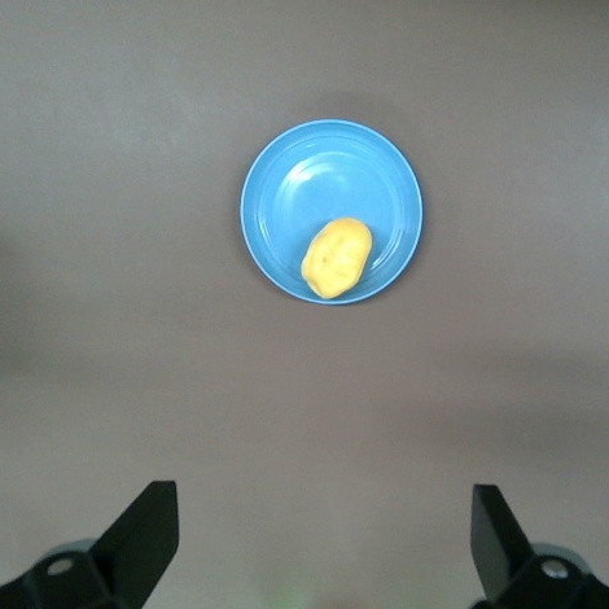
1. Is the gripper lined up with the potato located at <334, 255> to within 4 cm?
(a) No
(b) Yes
a
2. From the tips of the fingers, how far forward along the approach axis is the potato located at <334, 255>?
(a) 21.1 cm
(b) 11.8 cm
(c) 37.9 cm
c
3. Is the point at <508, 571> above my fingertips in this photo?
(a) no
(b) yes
a
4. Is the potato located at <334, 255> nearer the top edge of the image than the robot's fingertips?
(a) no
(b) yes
b
